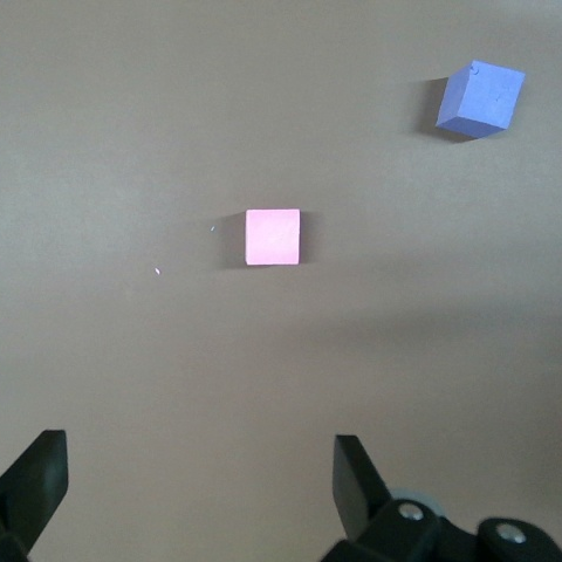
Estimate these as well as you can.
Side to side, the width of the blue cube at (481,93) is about 8 cm.
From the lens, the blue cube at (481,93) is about 50 cm away.
